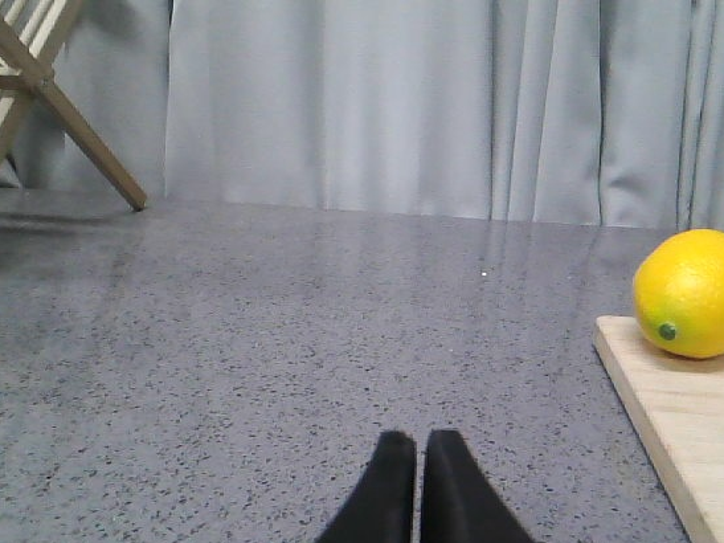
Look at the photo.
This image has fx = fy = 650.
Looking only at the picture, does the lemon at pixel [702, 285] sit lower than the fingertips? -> No.
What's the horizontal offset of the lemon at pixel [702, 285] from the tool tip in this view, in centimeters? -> 14.7 centimeters to the right.
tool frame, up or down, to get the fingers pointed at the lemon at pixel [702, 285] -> Down.
